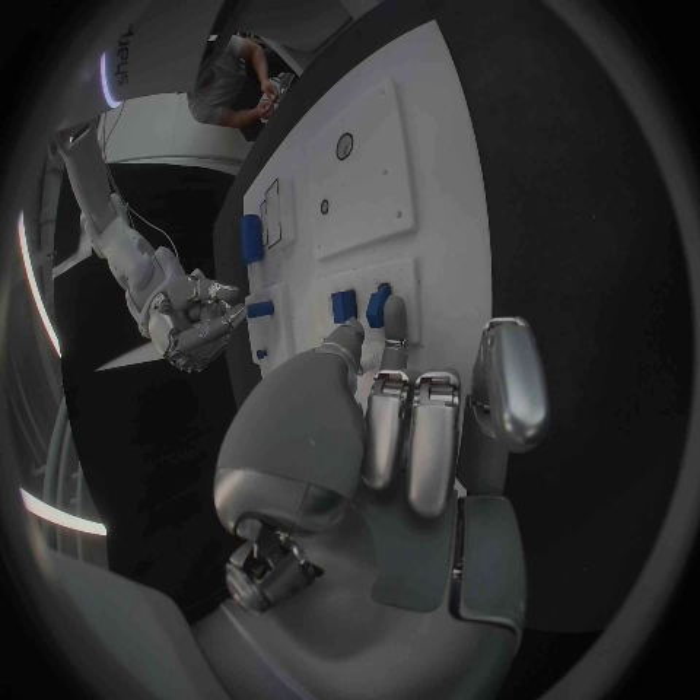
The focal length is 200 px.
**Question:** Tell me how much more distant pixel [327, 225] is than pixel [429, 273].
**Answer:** 0.044 m.

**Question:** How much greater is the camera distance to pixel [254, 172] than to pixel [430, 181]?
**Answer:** 0.177 m.

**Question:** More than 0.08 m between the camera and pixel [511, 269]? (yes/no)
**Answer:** Yes.

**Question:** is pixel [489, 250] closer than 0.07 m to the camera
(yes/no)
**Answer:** No.

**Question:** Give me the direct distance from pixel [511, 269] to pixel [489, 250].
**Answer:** 0.018 m.

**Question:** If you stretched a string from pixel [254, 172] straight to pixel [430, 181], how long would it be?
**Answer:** 0.351 m.

